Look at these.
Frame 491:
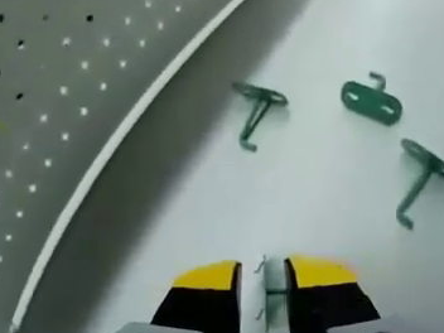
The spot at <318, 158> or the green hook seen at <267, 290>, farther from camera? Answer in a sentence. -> Between the spot at <318, 158> and the green hook seen at <267, 290>, the one lying at greater depth is the spot at <318, 158>.
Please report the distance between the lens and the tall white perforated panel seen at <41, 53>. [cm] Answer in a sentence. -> Along the camera's viewing axis, the tall white perforated panel seen at <41, 53> is 14.5 centimeters out.
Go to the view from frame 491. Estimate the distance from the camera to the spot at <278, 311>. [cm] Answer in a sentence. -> The estimated depth of the spot at <278, 311> from the camera is 13.2 centimeters.
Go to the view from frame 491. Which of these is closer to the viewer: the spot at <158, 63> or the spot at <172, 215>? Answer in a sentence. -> Checking the spot at <158, 63> against the spot at <172, 215>, the one with less depth is the spot at <172, 215>.
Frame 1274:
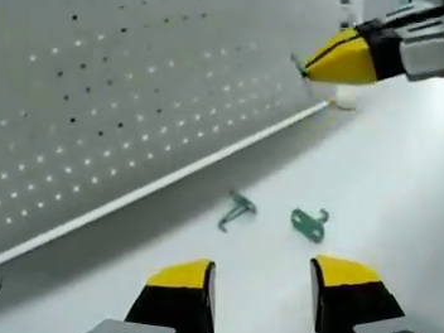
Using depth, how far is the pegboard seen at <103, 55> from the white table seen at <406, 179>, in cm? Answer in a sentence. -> The vector from the pegboard seen at <103, 55> to the white table seen at <406, 179> has a length of 39.6 centimeters.
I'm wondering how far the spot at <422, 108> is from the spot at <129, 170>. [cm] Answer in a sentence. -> The segment joining the spot at <129, 170> and the spot at <422, 108> has a length of 59.3 centimeters.
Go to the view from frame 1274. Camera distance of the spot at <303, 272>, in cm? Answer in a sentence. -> The spot at <303, 272> lies at roughly 22.2 centimeters from the camera.
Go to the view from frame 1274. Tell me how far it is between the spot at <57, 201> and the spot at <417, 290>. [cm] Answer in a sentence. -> From the spot at <57, 201> to the spot at <417, 290> it is 38.5 centimeters.
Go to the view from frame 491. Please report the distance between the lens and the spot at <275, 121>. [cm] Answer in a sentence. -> The picture puts the spot at <275, 121> at a depth of 18.6 centimeters.
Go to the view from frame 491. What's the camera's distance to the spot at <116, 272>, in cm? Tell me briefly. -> The scene depth at the spot at <116, 272> is 17.7 centimeters.
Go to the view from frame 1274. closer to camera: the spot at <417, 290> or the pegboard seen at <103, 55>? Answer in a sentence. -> Between the spot at <417, 290> and the pegboard seen at <103, 55>, the one closer to the camera is the spot at <417, 290>.
